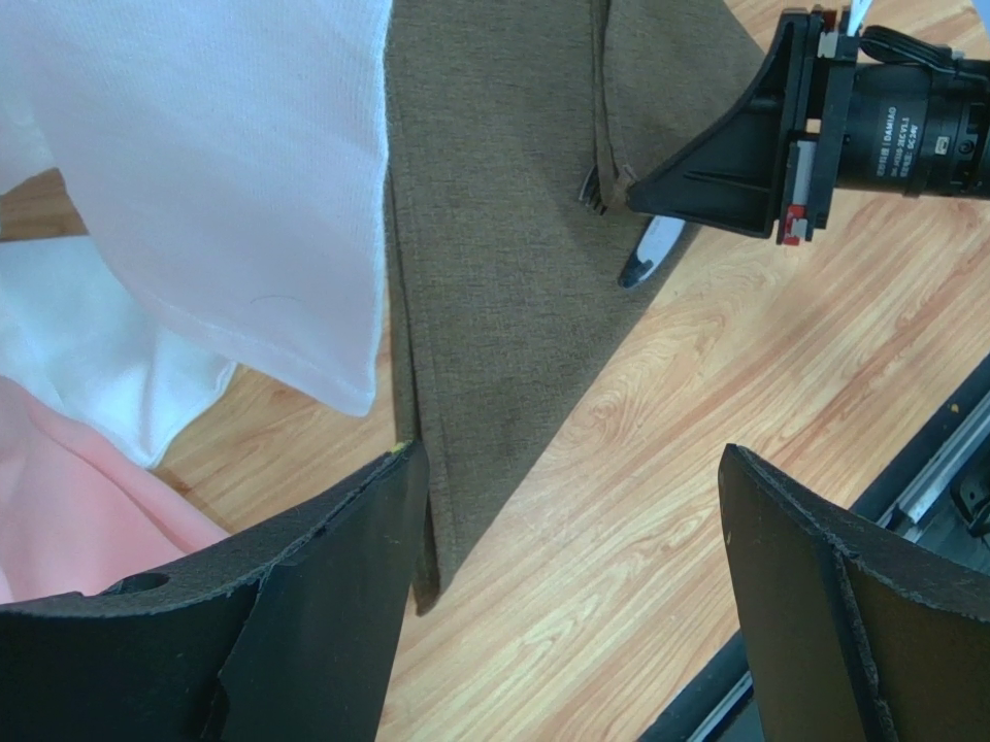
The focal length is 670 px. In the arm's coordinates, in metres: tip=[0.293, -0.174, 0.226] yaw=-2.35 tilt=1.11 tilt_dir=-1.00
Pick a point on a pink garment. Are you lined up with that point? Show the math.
Pink garment: pixel (41, 518)
Going straight down, the gripper lands at: (402, 485)
Offset right in the image ~ -0.140 m
Offset up in the image ~ -0.018 m
Image right, in the arm's axes = (cos(yaw), sin(yaw)) = (cos(-2.35), sin(-2.35)) = (-0.703, -0.711)
Image up, in the arm's axes = (-sin(yaw), cos(yaw)) = (0.711, -0.703)
Move = offset right * image right + offset up * image up = -0.140 * (-0.703, -0.711) + (-0.018) * (0.711, -0.703) = (0.086, 0.112) m
New position = tip + move = (0.293, -0.174) + (0.086, 0.112) = (0.379, -0.062) m
Length of the move = sqrt(0.086**2 + 0.112**2) = 0.141 m
Lined up (within 0.02 m)? 0.141 >= 0.02, so no
